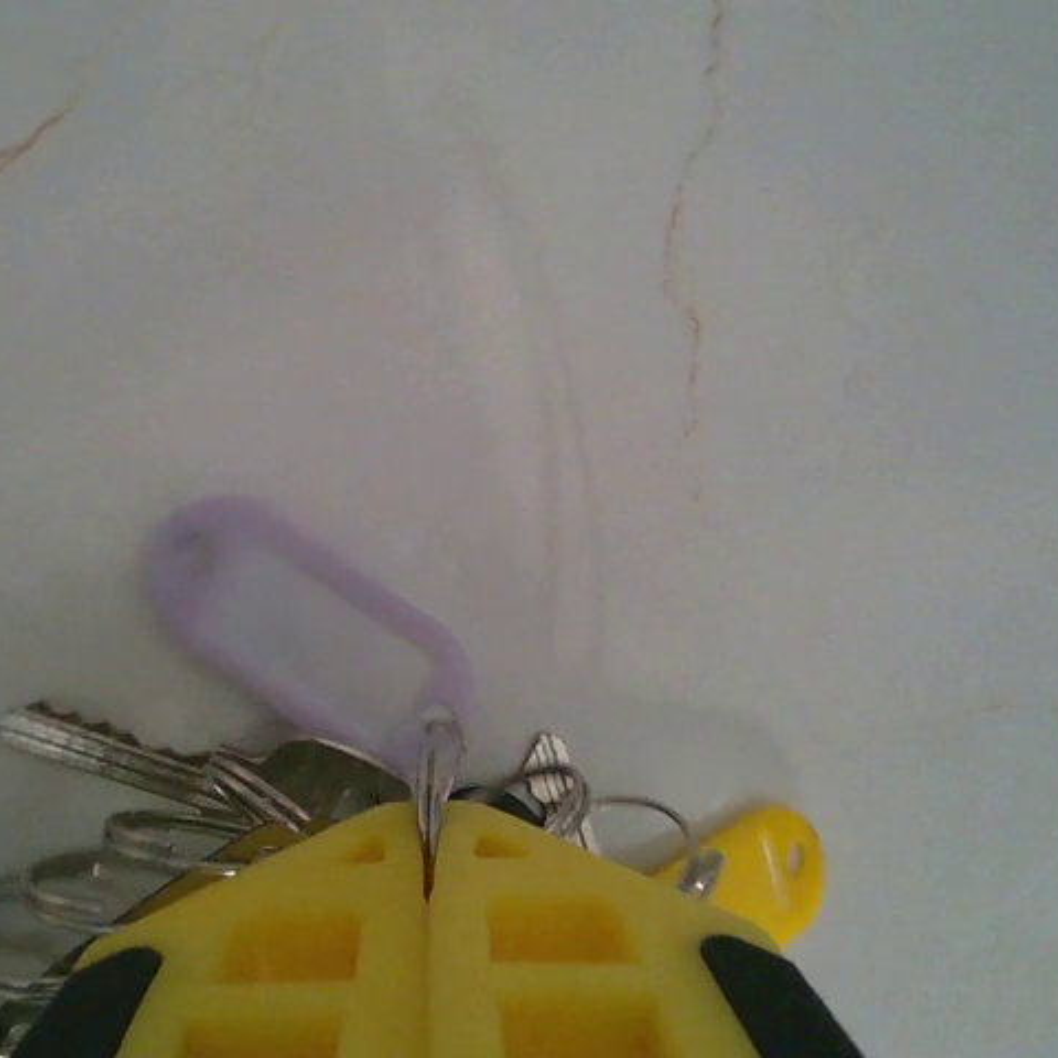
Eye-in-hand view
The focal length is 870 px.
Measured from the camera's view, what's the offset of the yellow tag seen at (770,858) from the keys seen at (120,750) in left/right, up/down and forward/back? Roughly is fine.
Right 10 cm, down 3 cm and forward 3 cm.

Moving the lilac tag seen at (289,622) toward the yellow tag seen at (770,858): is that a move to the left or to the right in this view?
Right.

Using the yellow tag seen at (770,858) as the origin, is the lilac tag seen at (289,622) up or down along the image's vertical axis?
Up.

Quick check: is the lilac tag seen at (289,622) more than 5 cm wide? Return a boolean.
False

